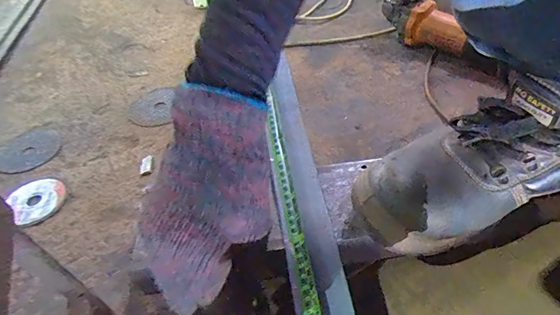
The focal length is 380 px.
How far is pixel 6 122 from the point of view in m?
0.637

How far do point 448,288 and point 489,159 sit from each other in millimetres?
140

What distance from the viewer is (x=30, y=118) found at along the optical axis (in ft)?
2.093

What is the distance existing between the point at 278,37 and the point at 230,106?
71mm

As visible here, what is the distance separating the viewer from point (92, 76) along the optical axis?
0.710m

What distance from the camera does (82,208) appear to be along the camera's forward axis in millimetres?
495

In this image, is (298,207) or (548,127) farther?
(298,207)

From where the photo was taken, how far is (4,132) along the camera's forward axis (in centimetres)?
62.7

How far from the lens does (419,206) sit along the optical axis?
29.4cm

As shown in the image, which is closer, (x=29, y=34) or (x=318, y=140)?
(x=318, y=140)

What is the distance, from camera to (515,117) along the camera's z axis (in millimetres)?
290

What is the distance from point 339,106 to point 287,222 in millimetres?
272

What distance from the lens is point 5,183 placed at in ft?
1.774

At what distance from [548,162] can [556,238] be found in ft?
0.452

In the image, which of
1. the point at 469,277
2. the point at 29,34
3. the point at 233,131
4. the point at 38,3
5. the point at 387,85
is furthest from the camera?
the point at 38,3

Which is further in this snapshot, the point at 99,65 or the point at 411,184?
the point at 99,65

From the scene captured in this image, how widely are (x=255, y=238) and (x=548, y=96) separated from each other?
0.789ft

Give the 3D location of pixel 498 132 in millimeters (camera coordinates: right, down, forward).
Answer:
(187, -22, 301)

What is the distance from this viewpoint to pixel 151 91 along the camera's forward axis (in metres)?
0.656

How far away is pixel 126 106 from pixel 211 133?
436 mm

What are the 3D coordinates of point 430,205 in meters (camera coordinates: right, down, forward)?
(0.123, 0.039, 0.295)

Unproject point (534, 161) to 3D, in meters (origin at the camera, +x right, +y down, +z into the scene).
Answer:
(0.215, 0.003, 0.294)

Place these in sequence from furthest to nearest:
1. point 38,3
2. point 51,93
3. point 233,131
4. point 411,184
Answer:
point 38,3 > point 51,93 > point 411,184 > point 233,131
